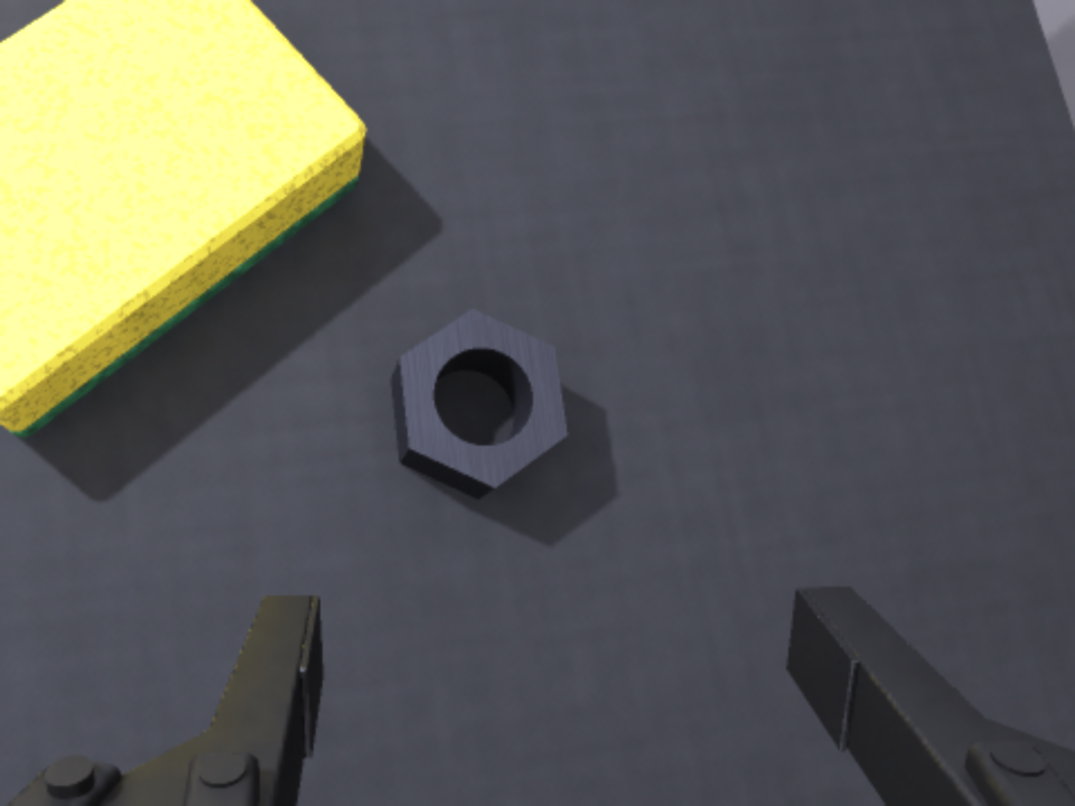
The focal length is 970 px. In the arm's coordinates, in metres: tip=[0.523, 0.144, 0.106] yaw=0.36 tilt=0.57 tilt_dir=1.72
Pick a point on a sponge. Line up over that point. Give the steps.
Sponge: at (86, 191)
Spot straight below the gripper: (437, 635)
Error right in the image ≈ -0.084 m
Error up in the image ≈ 0.101 m
Image right, in the arm's axes = (cos(yaw), sin(yaw)) = (cos(0.36), sin(0.36)) = (0.936, 0.352)
Image up, in the arm's axes = (-sin(yaw), cos(yaw)) = (-0.352, 0.936)
Move = error right * image right + error up * image up = -0.084 * (0.936, 0.352) + 0.101 * (-0.352, 0.936) = (-0.114, 0.065) m
New position = tip + move = (0.523, 0.144) + (-0.114, 0.065) = (0.409, 0.209) m
Distance to move = sqrt((-0.114)^2 + 0.065^2) = 0.131 m
Already lined up (within 0.02 m)? 0.131 >= 0.02, so no
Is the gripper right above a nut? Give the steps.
Nut: at (505, 366)
Spot straight below the gripper: (437, 635)
Error right in the image ≈ 0.017 m
Error up in the image ≈ 0.065 m
Image right, in the arm's axes = (cos(yaw), sin(yaw)) = (cos(0.36), sin(0.36)) = (0.936, 0.352)
Image up, in the arm's axes = (-sin(yaw), cos(yaw)) = (-0.352, 0.936)
Move = error right * image right + error up * image up = 0.017 * (0.936, 0.352) + 0.065 * (-0.352, 0.936) = (-0.007, 0.067) m
New position = tip + move = (0.523, 0.144) + (-0.007, 0.067) = (0.516, 0.211) m
Distance to move = sqrt((-0.007)^2 + 0.067^2) = 0.067 m
Lined up (within 0.02 m)? 0.067 >= 0.02, so no
